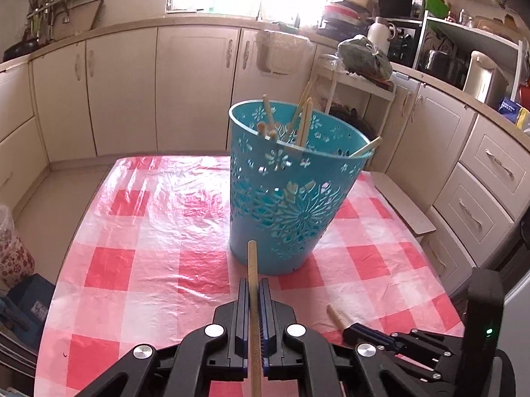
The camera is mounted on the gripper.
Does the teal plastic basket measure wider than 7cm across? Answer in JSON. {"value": true}
